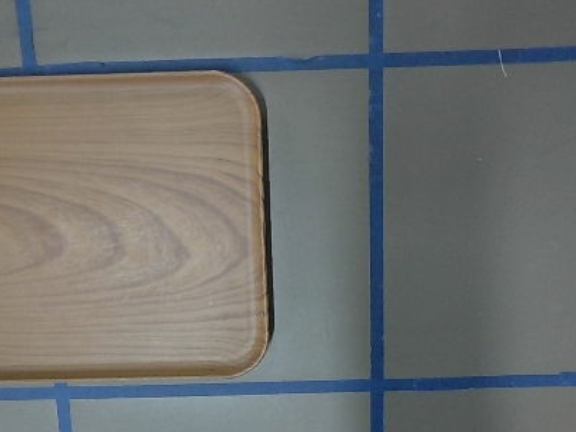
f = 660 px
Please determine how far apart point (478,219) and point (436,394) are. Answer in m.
Around 0.138 meters, point to point.
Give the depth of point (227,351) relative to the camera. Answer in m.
Roughly 0.497 meters from the viewpoint.
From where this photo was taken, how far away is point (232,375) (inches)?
The camera is 19.4 inches from point (232,375).
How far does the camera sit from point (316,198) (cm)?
Estimated at 48.0 centimeters.
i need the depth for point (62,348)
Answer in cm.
Depth: 50.1 centimeters.
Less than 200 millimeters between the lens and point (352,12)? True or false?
false
